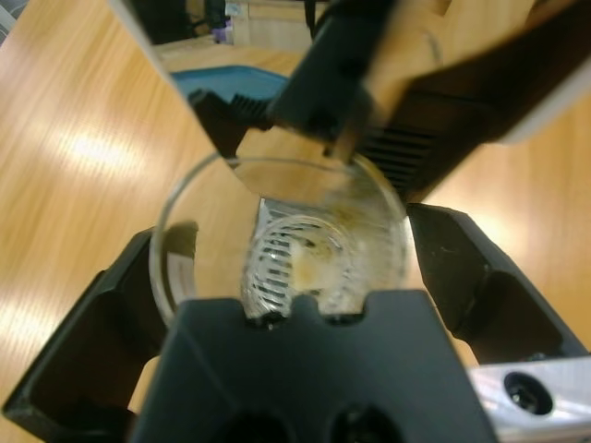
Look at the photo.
Of the two, the surface at (495, 302) and the surface at (78, 111), the one nearest the camera is the surface at (495, 302).
